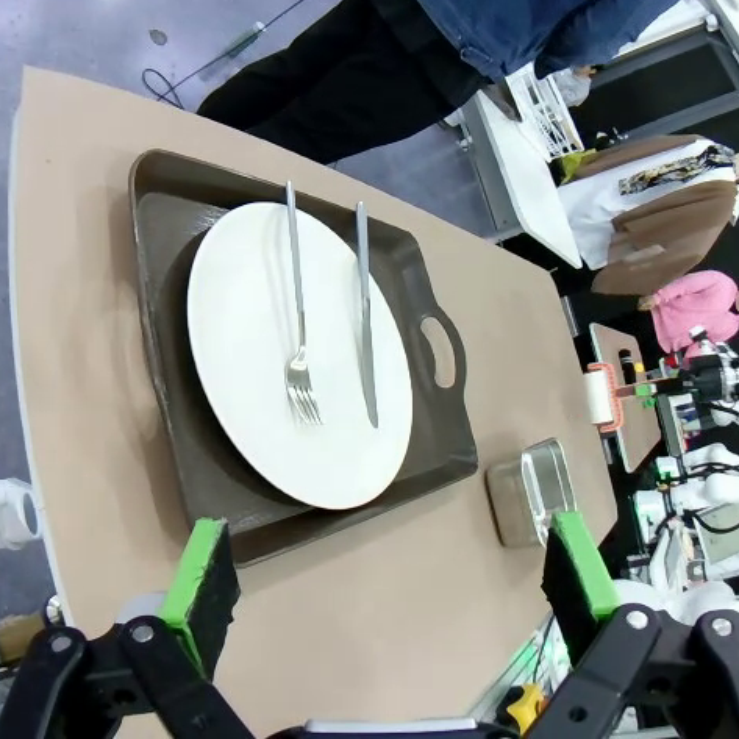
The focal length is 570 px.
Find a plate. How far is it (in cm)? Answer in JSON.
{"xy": [260, 381], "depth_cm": 40.2}
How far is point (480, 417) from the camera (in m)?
0.72
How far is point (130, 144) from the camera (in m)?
0.37
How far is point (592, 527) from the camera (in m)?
1.01
